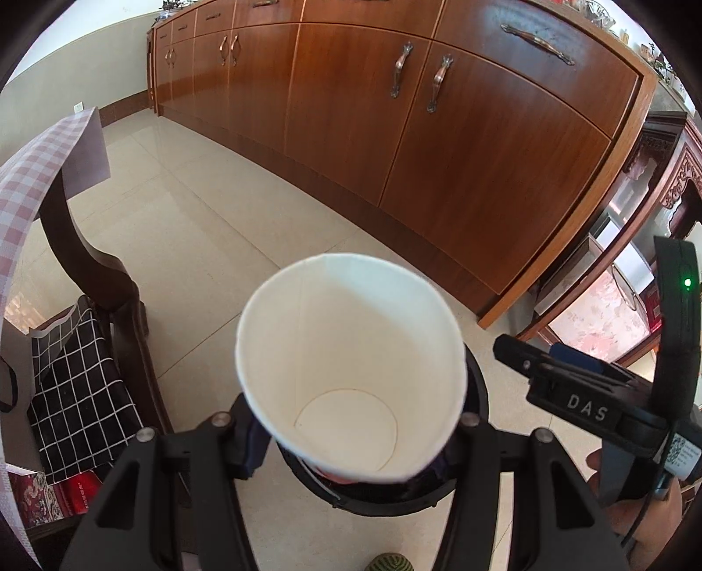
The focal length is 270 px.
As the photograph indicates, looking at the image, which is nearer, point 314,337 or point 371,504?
point 314,337

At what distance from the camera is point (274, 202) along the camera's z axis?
0.779 meters

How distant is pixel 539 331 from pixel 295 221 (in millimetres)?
744

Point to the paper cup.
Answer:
[347, 374]

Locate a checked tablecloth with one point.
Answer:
(26, 185)

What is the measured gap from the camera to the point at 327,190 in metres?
0.755

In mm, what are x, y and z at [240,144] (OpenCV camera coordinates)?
(-407, -619, 886)

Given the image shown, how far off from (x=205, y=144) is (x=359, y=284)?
130.7 cm

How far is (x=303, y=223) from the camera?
2.433ft

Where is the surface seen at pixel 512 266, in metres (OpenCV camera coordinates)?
(0.373, -0.073, 0.502)

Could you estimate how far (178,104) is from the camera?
101.0 centimetres

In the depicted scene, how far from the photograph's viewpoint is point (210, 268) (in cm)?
59.8

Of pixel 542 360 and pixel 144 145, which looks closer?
pixel 542 360

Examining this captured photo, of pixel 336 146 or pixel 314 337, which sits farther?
pixel 336 146

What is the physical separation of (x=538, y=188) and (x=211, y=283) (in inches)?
28.40

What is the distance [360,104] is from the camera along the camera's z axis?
0.504 meters

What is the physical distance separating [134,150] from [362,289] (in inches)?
62.67

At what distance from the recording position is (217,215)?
71.0 cm

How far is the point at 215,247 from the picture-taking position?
0.638m
